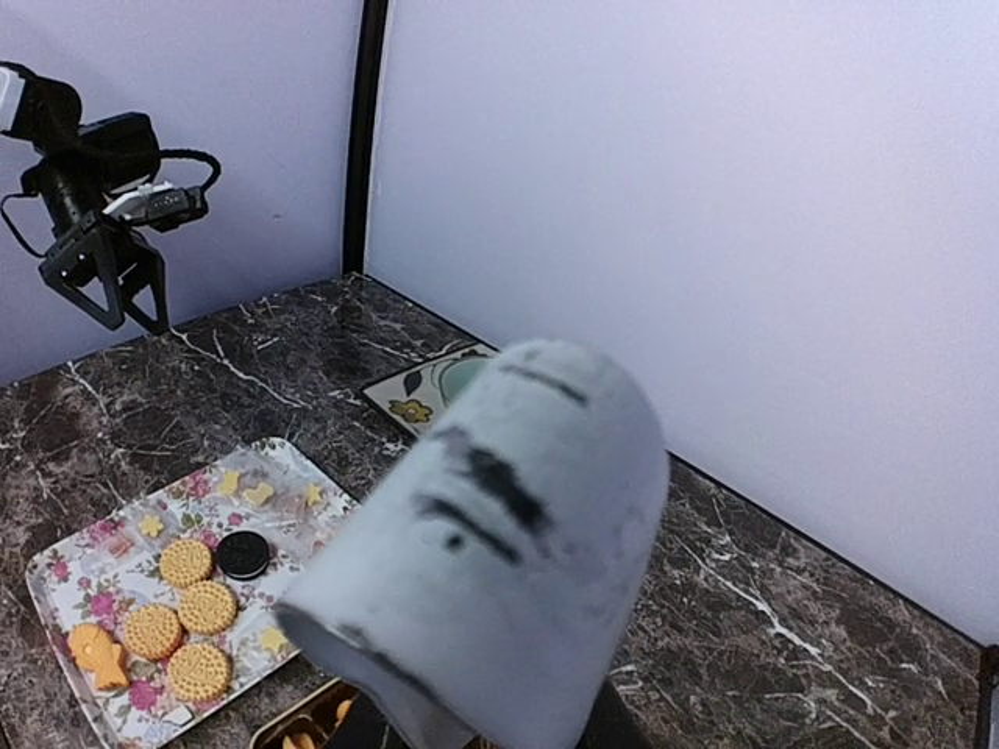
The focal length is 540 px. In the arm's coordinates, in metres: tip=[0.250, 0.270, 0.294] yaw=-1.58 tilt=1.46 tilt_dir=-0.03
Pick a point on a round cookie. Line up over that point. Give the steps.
Round cookie: at (209, 607)
Where the gripper would land: (487, 647)
Gap right in the image: about -0.166 m
Gap up in the image: about 0.146 m
Image right, in the arm's axes = (cos(yaw), sin(yaw)) = (cos(-1.58), sin(-1.58)) = (-0.009, -1.000)
Image up, in the arm's axes = (-sin(yaw), cos(yaw)) = (1.000, -0.009)
Move = gap right * image right + gap up * image up = -0.166 * (-0.009, -1.000) + 0.146 * (1.000, -0.009) = (0.147, 0.165) m
New position = tip + move = (0.250, 0.270) + (0.147, 0.165) = (0.397, 0.435) m
Length of the move = sqrt(0.147^2 + 0.165^2) = 0.221 m
Lined up to begin with (within 0.02 m)? 0.221 >= 0.02, so no
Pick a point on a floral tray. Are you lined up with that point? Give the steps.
Floral tray: at (99, 573)
Where the gripper would land: (487, 647)
Gap right in the image: about -0.281 m
Gap up in the image: about 0.154 m
Image right, in the arm's axes = (cos(yaw), sin(yaw)) = (cos(-1.58), sin(-1.58)) = (-0.009, -1.000)
Image up, in the arm's axes = (-sin(yaw), cos(yaw)) = (1.000, -0.009)
Move = gap right * image right + gap up * image up = -0.281 * (-0.009, -1.000) + 0.154 * (1.000, -0.009) = (0.157, 0.280) m
New position = tip + move = (0.250, 0.270) + (0.157, 0.280) = (0.407, 0.550) m
Length of the move = sqrt(0.157^2 + 0.280^2) = 0.321 m
Lined up (within 0.02 m)? 0.321 >= 0.02, so no
